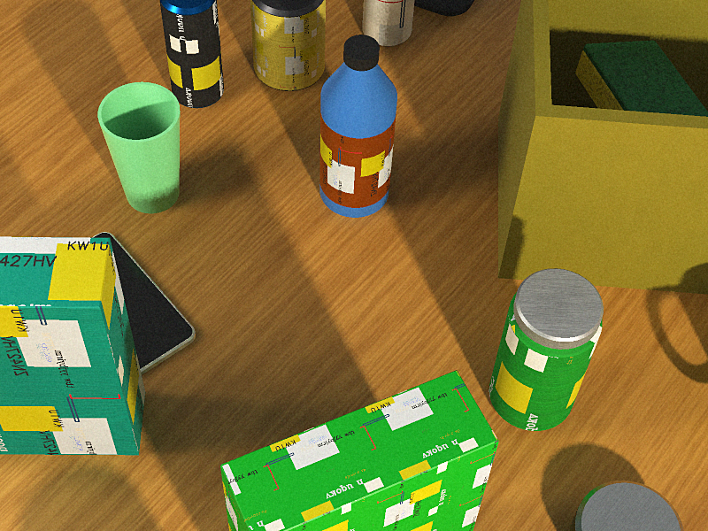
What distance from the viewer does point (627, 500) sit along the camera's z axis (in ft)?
3.04

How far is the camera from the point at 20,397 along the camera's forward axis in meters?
0.89

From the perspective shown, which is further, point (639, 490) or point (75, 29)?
point (75, 29)

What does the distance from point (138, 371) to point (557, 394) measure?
1.117 ft

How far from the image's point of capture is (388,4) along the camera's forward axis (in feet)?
3.95

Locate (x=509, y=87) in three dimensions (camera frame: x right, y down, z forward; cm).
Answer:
(14.7, -16.9, 112.0)

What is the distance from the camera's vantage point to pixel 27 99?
1197 mm

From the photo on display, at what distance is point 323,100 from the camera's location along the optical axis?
1.03 metres

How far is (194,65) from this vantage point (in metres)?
1.14

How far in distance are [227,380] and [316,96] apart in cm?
34.4

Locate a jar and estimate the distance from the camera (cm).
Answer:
[545, 349], 89.3 cm

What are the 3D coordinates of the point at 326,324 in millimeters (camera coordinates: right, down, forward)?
(-25, 53, 1053)

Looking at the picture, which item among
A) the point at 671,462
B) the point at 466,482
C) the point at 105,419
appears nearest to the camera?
the point at 466,482

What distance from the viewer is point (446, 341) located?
3.436 feet

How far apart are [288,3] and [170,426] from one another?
0.42 metres

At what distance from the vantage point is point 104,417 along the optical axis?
3.013 ft

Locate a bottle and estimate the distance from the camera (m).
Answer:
(357,132), 1.024 m

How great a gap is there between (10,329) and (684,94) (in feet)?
1.95

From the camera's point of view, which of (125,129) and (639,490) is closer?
(639,490)
